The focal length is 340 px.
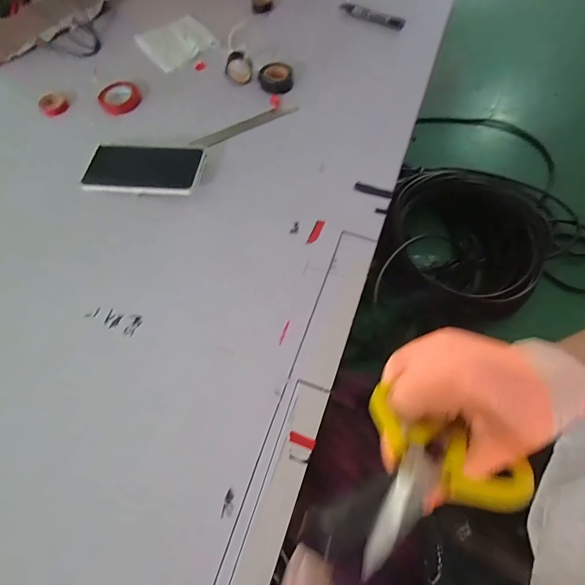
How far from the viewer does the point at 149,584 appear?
0.474 metres

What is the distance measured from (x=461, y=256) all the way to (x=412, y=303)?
0.948ft

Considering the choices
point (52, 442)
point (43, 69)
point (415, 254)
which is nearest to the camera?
point (52, 442)

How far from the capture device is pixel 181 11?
71.7 centimetres

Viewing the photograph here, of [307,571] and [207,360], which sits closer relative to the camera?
[307,571]

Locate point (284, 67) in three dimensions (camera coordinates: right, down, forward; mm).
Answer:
(-12, -348, 531)

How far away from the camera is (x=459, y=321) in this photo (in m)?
1.035

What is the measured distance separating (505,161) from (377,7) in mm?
810

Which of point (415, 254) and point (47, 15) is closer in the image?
point (47, 15)

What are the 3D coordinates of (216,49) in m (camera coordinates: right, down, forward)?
(-0.122, -0.393, 0.555)

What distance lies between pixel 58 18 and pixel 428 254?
110.3 cm

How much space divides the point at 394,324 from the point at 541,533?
0.828 meters

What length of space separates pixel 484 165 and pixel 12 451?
1768 millimetres

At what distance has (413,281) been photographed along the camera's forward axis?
3.356 feet

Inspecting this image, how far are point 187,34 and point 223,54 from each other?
0.116m

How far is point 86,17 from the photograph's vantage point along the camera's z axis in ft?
2.045

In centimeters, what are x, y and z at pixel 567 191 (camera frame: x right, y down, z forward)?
(129.2, -47.5, 161.5)

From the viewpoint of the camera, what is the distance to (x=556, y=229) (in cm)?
118.4

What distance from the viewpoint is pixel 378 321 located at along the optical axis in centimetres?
106.6

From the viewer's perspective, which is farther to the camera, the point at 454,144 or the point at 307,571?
the point at 454,144

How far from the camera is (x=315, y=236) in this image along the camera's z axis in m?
0.421

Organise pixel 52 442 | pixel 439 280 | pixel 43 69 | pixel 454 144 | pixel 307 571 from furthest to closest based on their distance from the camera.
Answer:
pixel 454 144 > pixel 439 280 > pixel 43 69 > pixel 52 442 > pixel 307 571

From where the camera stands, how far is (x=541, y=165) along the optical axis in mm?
1475
